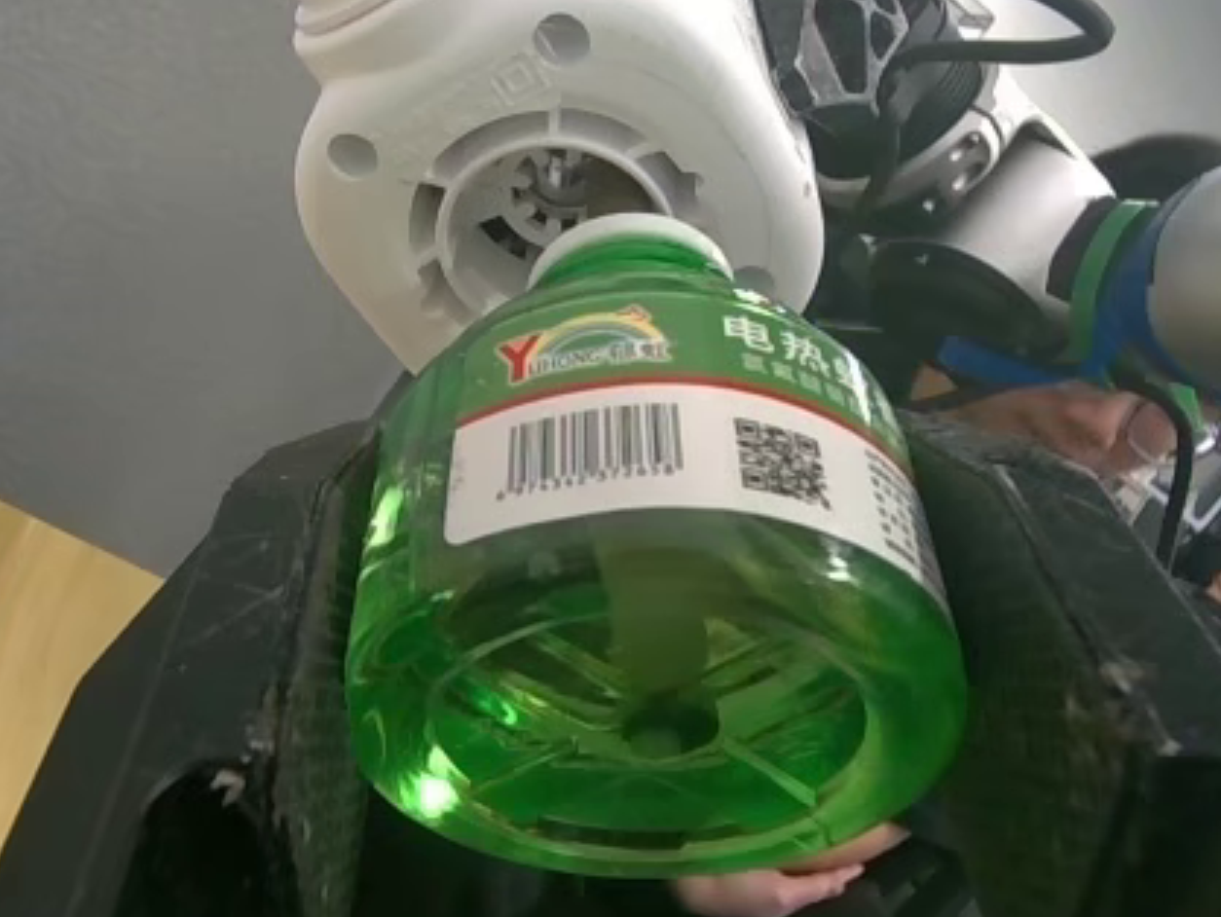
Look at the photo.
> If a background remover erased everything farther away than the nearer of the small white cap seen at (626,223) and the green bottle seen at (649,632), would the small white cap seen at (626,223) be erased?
Yes.
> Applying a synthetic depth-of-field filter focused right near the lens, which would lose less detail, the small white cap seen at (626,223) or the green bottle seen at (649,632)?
The green bottle.
